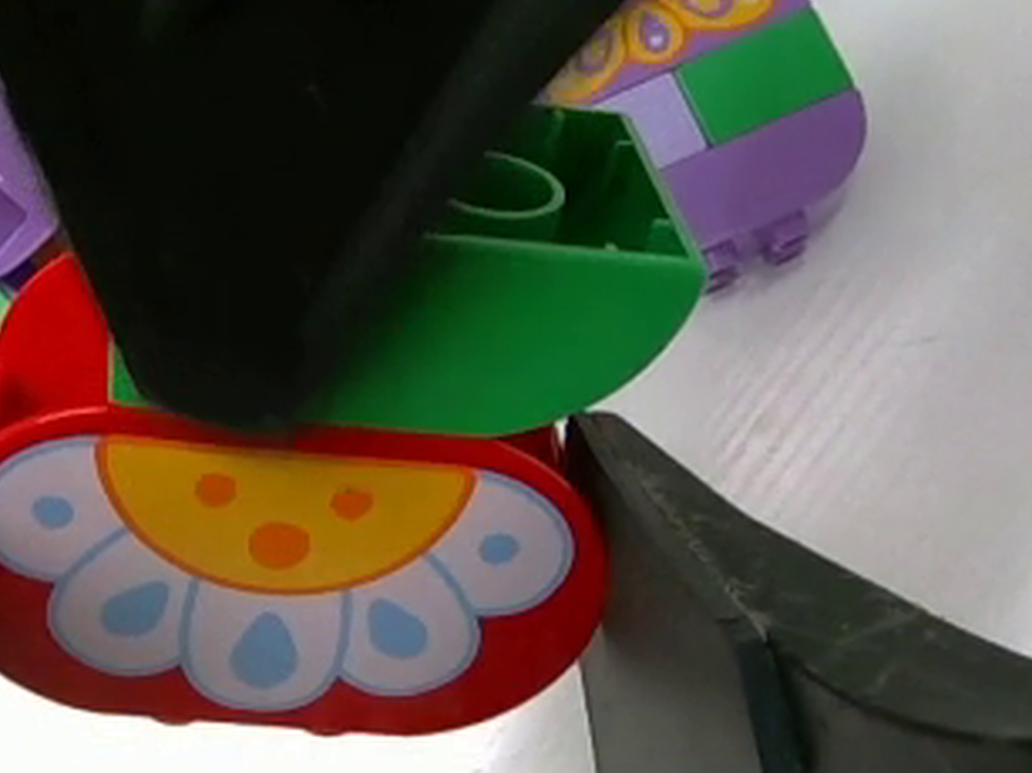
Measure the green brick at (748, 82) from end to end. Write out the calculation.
Actual size ≈ 3.1 cm
Edge pixels: (693, 107), (832, 47)
Size in the image = √((832 − 693)² + (107 − 47)²) = 151 px
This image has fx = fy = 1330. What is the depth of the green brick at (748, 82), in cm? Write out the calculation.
Depth = focal length × actual size / size in the image = 1330 × 3.1 / 151 = 27.3 cm
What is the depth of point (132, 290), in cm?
9.3
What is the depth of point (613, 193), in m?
0.127
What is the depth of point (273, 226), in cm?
9.1
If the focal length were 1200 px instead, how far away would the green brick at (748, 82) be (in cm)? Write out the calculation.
Depth = focal length × actual size / size in the image = 1200 × 3.1 / 151 = 24.6 cm
